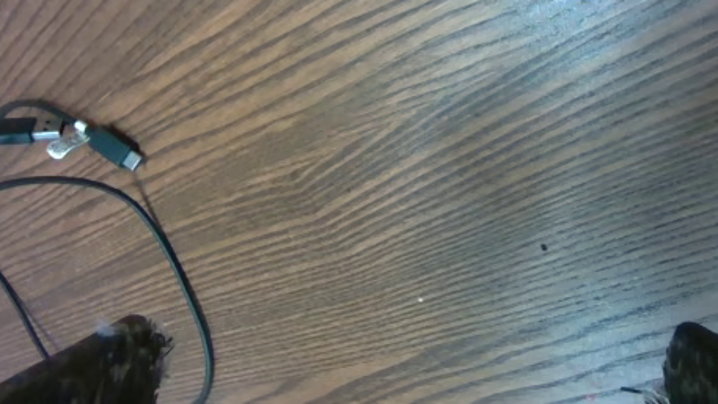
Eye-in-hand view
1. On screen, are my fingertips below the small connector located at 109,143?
yes
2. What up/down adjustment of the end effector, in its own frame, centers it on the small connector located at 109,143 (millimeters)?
down: 25 mm
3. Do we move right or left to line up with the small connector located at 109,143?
left
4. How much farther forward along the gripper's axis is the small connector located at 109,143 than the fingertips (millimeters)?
157 mm
